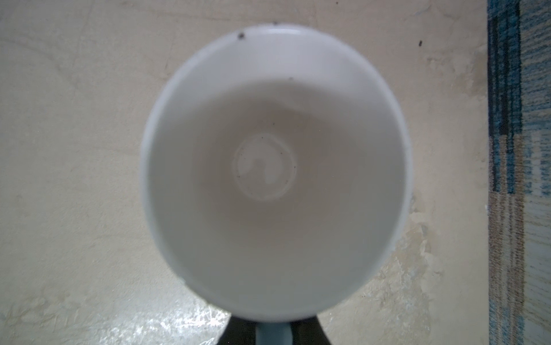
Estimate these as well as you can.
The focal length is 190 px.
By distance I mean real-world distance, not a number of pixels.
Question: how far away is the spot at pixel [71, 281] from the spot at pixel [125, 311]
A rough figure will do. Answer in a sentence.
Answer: The 3D distance between the spot at pixel [125, 311] and the spot at pixel [71, 281] comes to 5 centimeters.

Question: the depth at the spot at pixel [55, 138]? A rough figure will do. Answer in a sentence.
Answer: The distance between the lens and the spot at pixel [55, 138] is 14 centimeters.

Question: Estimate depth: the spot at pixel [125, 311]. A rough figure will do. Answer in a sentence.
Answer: The distance from the camera to the spot at pixel [125, 311] is 15 centimeters.

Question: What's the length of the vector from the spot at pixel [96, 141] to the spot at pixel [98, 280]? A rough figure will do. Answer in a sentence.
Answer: The 3D distance between the spot at pixel [96, 141] and the spot at pixel [98, 280] comes to 10 centimeters.

